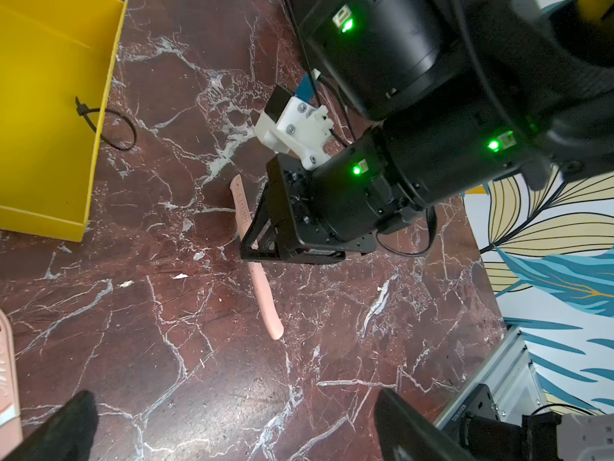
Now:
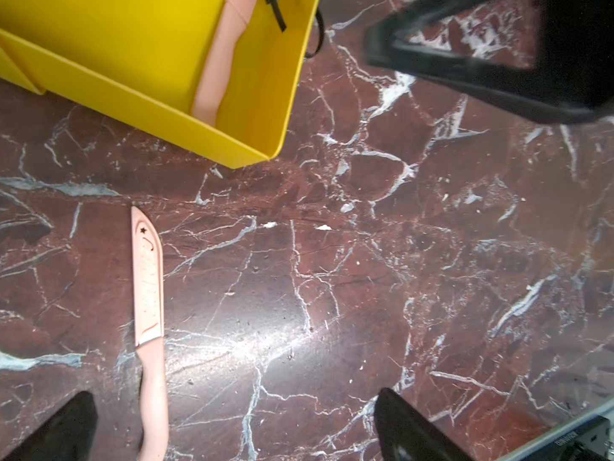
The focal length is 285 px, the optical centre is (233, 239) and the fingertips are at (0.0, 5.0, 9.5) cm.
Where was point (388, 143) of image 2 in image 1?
[223, 200]
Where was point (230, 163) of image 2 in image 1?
[73, 237]
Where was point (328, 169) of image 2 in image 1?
[174, 228]
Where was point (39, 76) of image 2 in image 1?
out of view
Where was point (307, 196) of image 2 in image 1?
[158, 253]
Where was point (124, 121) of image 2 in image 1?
out of view
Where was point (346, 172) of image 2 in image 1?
[191, 228]
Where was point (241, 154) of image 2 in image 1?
[66, 227]
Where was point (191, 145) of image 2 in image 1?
[26, 230]
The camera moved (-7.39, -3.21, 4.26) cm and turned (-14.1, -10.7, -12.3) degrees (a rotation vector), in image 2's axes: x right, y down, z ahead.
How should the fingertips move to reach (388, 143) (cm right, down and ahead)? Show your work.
In image 1: (223, 200)
Lens distortion: small
With the camera's turn undone = (223, 200) rotated by (14.1, 10.7, 12.3) degrees = (295, 128)
Parallax in x = 295 - 388 = -93 px
Pixels from centre = 295 - 233 = 62 px
Depth = (focal length · move right - pixels from centre · move ahead) / parallax = (285 · (-7.39) - 62 · 4.26) / (-93) = (-2106.15 - 264.12) / (-93) = -2370.27 / (-93) = 25.5 cm
Right of the camera ≈ 13.8 cm
Down from the camera ≈ -8.1 cm
From the fingertips = (right, down, depth) - fingertips = (13.8, -8.1, 25.5) - (0.0, 5.0, 9.5) = (13.8, -13.1, 16.0) cm
Is that point where the fingertips would close? no
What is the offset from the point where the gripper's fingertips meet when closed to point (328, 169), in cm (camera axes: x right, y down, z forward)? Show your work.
In image 1: (174, 228)
Lens distortion: small
With the camera's turn undone = (174, 228) rotated by (14.1, 10.7, 12.3) degrees = (238, 150)
Parallax in x = 238 - 328 = -90 px
Pixels from centre = 238 - 233 = 5 px
Depth = (focal length · move right - pixels from centre · move ahead) / parallax = (285 · (-7.39) - 5 · 4.26) / (-90) = (-2106.15 - 21.3) / (-90) = -2127.45 / (-90) = 23.6 cm
Right of the camera ≈ 7.9 cm
Down from the camera ≈ -5.5 cm
From the fingertips = (right, down, depth) - fingertips = (7.9, -5.5, 23.6) - (0.0, 5.0, 9.5) = (7.9, -10.5, 14.1) cm
Is that point where the fingertips would close? no
